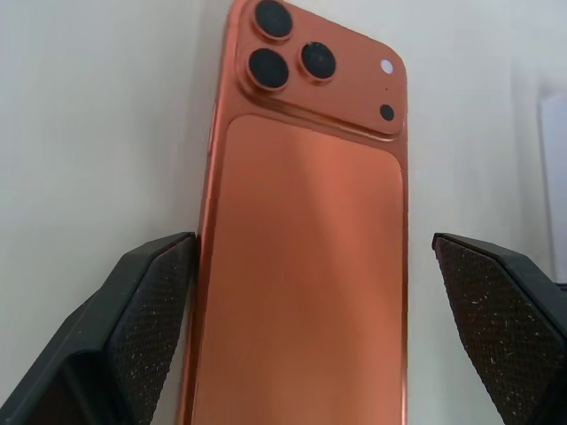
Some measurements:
**Depth to the phone at (305, 266), please. A rough figure will do. Spell it out.**
four inches

**i need the depth for pixel (368, 322)
A rough figure will do. Spell it out.**
four inches

**How far from the camera would you say pixel (229, 264) is? A rough figure will do. Spell it out.**
four inches

